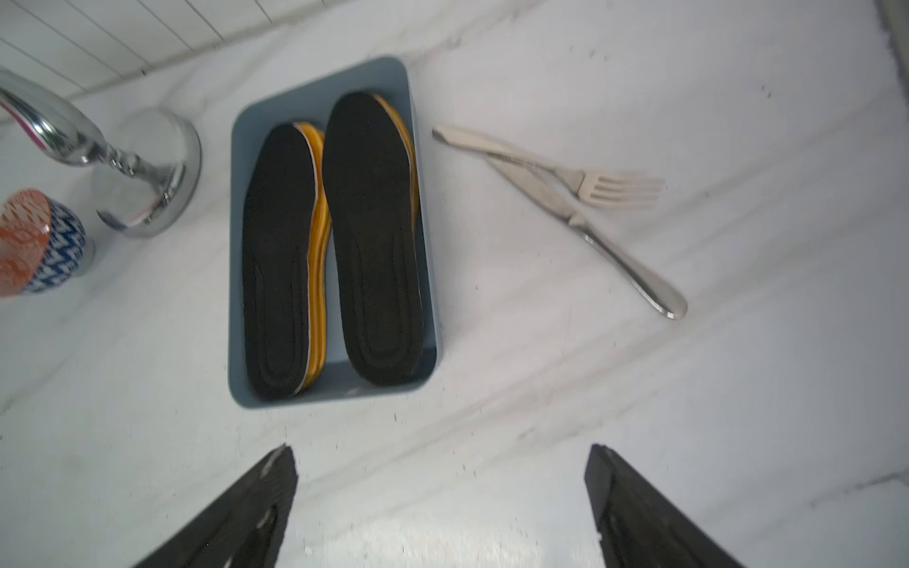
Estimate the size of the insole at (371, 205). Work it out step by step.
Actual size ≈ 24.0 cm
Edge pixels: (362, 92), (386, 385)
Apparent size = √((386 − 362)² + (385 − 92)²) = 294 px
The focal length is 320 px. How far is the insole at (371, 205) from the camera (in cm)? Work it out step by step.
Distance = focal length × actual size ÷ apparent size = 320 × 24.0 ÷ 294 = 26.1 cm
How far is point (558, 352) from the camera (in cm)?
24.3
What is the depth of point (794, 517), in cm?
19.4
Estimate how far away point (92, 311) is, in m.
0.384
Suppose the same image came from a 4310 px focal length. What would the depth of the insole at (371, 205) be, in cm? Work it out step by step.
Distance = focal length × actual size ÷ apparent size = 4310 × 24.0 ÷ 294 = 351.8 cm
